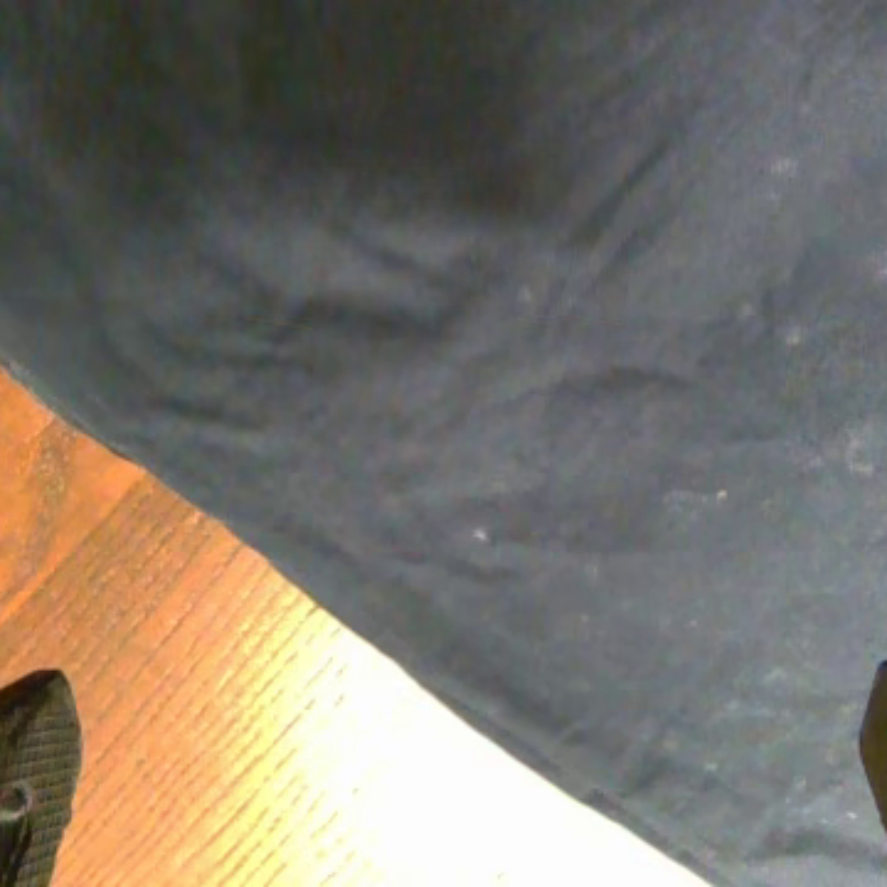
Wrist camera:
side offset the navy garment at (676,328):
1.9 inches to the right.
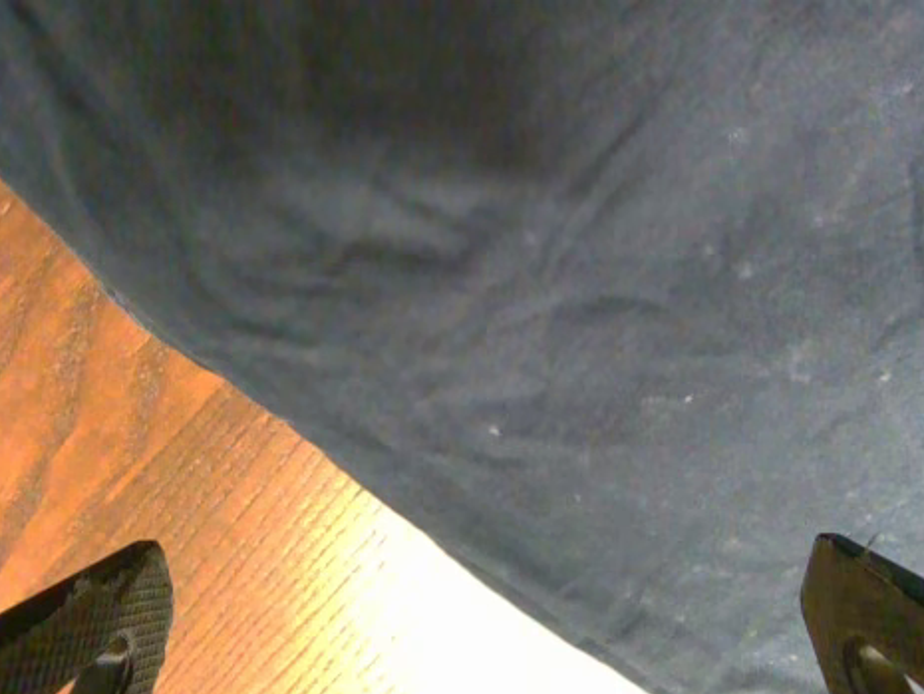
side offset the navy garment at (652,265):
1.9 inches to the right.
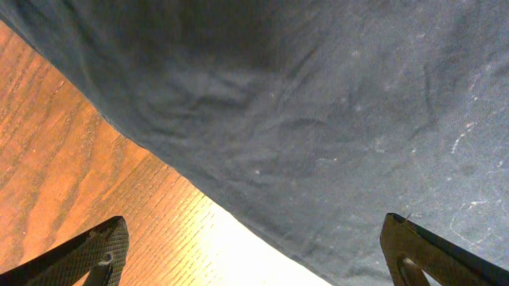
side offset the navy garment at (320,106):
1.9 inches to the right.
